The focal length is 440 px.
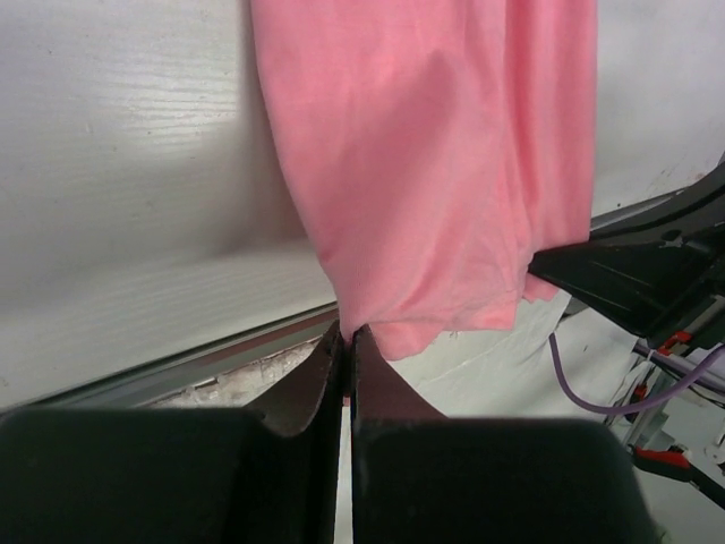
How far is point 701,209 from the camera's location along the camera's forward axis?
0.753 feet

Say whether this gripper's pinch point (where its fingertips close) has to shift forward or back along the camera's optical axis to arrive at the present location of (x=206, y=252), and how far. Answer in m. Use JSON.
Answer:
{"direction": "forward", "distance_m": 0.034}

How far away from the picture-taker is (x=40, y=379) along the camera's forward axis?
163mm

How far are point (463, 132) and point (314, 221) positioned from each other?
8.4cm

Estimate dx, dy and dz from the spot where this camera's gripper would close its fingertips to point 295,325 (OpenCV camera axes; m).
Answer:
(-0.031, 0.002, 0.086)

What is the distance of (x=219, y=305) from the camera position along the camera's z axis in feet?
0.649

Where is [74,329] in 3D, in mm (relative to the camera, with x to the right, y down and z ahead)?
(-110, 20, 162)

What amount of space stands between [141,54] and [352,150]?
85 millimetres

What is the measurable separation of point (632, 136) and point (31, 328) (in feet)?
1.467

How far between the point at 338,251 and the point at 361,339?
0.045 meters

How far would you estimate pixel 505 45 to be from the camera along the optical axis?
0.674 ft

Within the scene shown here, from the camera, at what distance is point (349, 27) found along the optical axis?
16.9cm

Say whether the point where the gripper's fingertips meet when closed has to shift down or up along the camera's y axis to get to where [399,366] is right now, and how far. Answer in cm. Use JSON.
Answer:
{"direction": "down", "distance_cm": 3.8}

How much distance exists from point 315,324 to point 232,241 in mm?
74

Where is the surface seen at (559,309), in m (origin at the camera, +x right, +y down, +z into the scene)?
(0.198, 0.036, 0.460)

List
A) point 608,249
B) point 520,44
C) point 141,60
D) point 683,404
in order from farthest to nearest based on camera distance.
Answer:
point 683,404, point 608,249, point 520,44, point 141,60

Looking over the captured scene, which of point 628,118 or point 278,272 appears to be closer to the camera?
point 278,272

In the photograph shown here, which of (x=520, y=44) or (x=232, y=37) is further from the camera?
(x=520, y=44)

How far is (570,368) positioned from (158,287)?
0.572 meters

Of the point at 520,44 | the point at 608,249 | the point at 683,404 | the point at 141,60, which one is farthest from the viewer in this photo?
the point at 683,404

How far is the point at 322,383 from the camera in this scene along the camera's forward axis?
0.093m

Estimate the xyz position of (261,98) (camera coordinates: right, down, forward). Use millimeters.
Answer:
(-41, -67, 166)

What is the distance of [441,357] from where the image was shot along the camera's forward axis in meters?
0.339

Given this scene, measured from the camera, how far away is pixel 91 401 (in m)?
0.178

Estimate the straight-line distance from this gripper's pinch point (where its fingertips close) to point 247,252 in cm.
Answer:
7.4

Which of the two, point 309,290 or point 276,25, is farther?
point 309,290

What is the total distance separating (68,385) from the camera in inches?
6.74
